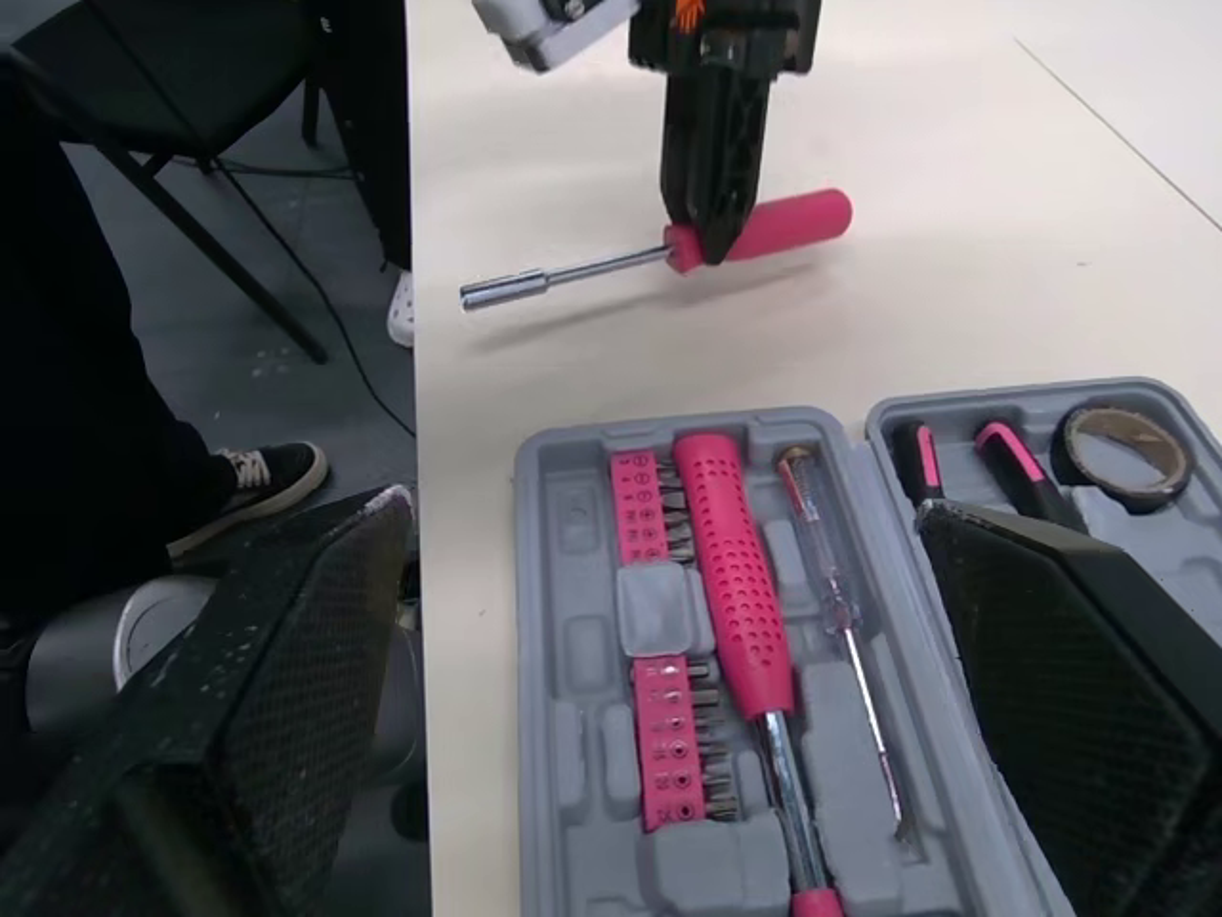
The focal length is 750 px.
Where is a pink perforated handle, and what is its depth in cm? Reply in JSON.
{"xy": [753, 648], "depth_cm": 21.9}
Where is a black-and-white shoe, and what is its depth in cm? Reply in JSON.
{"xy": [277, 476], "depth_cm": 108.6}
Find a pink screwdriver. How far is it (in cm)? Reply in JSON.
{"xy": [812, 218], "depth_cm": 32.2}
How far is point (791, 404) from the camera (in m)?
0.301
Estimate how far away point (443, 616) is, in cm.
25.1
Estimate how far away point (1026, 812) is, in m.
0.077
